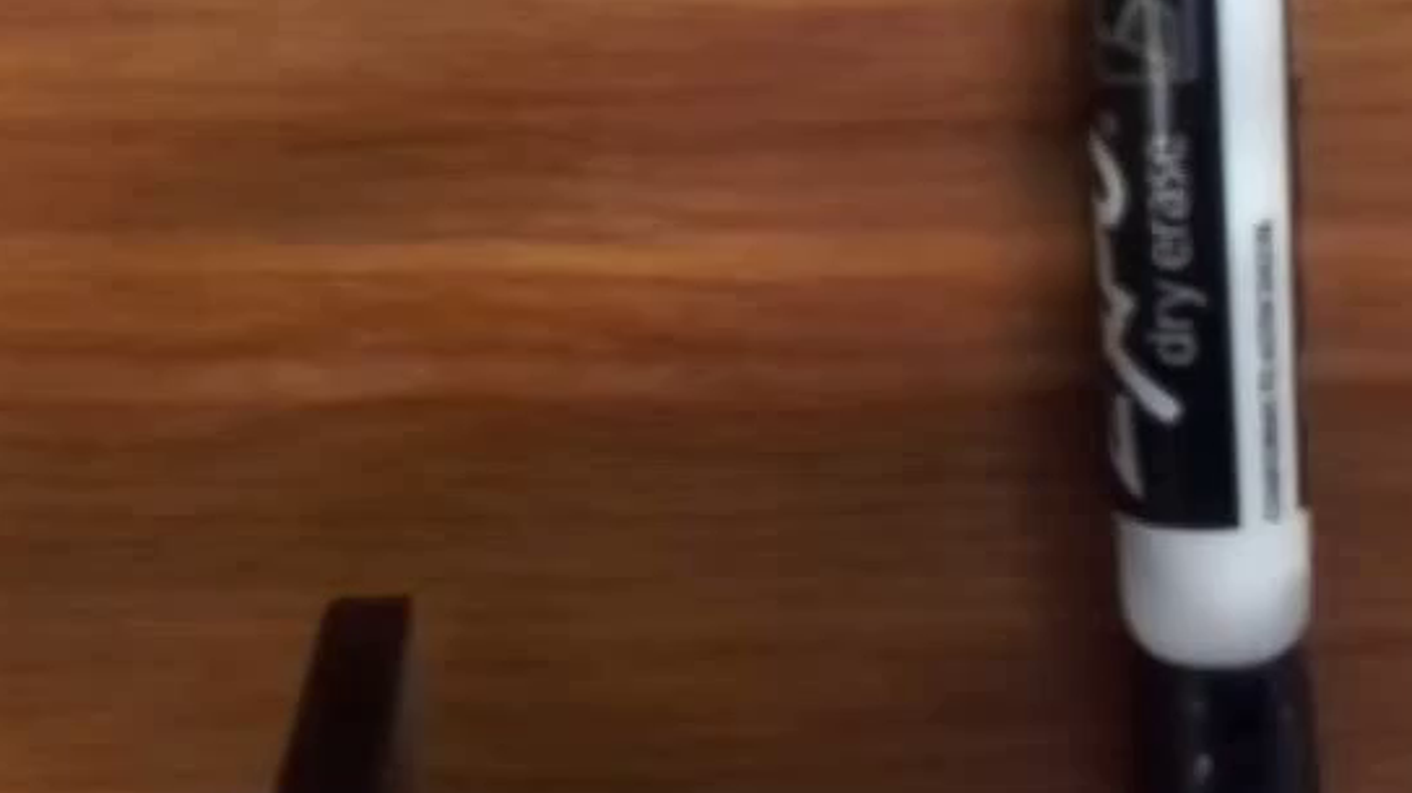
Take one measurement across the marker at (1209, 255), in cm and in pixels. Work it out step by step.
True span ≈ 1.6 cm
Edge pixels: (1094, 258), (1296, 253)
Apparent span = √((1296 − 1094)² + (258 − 253)²) = 202 px
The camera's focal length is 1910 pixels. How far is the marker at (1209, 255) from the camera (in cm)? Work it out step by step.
Distance from the camera = focal length × true span / apparent span = 1910 × 1.6 / 202 = 15.1 cm
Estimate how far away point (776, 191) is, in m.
0.176
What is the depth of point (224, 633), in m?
0.188
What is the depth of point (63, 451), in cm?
18.4
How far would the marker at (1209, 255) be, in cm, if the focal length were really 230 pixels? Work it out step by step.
Distance from the camera = focal length × true span / apparent span = 230 × 1.6 / 202 = 1.8 cm
